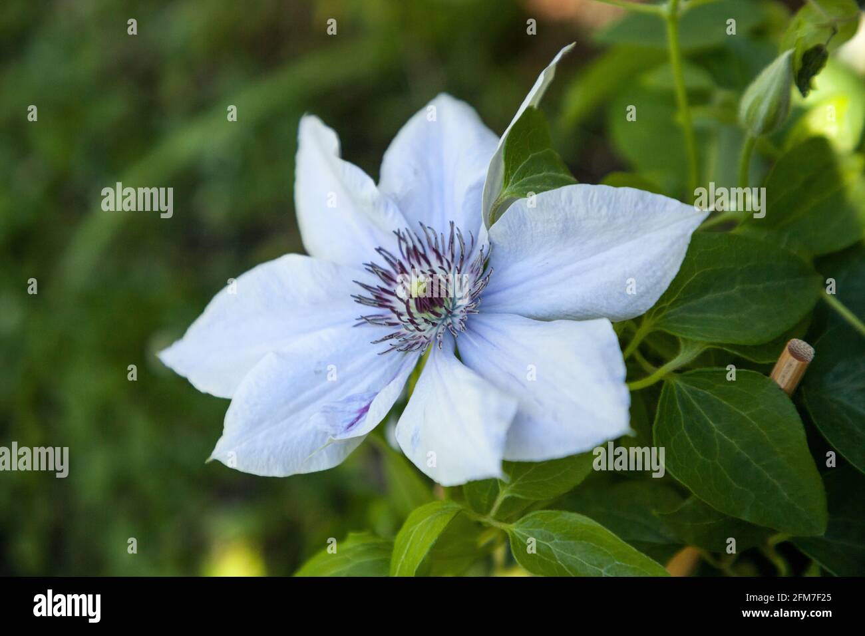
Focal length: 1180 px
(1) Straight-line distance, the wooden stake at (792, 364) to the clematis flower at (472, 333)? Use inches. Roughly is fine.
Solution: The real-world distance between the wooden stake at (792, 364) and the clematis flower at (472, 333) is approximately 4 inches.
(2) Determine the length of the clematis flower at (472, 333). Use inches. Roughly is fine.
Solution: The physical length of the clematis flower at (472, 333) comes to roughly 6 inches.
(3) Depth of the wooden stake at (792, 364) from the viewer? Use inches. Roughly is fine.
Solution: The distance from the camera to the wooden stake at (792, 364) comes out to 12 inches.
